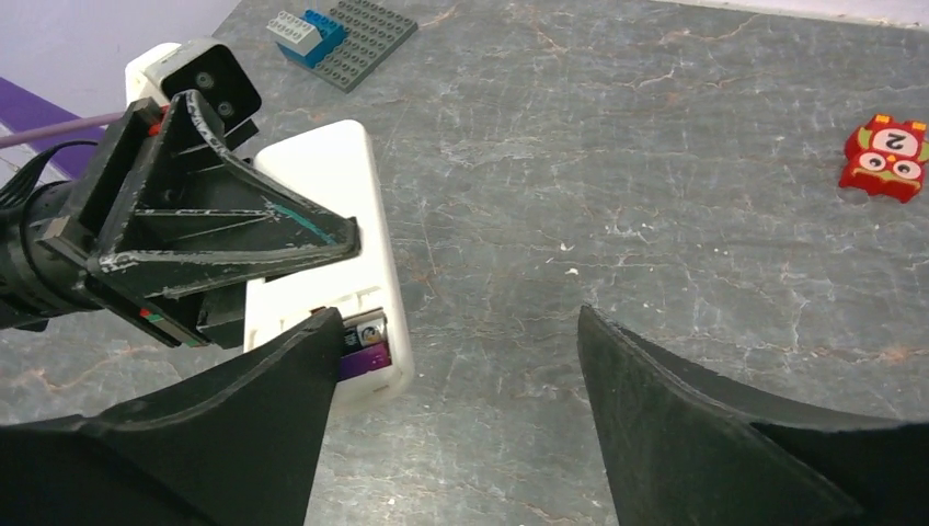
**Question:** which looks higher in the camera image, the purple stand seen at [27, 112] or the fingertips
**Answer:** the purple stand seen at [27, 112]

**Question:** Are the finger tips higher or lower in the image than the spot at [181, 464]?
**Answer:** higher

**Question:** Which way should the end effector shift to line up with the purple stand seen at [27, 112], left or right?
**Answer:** left

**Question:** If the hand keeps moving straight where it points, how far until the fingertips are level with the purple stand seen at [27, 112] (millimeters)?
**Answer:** 251 mm

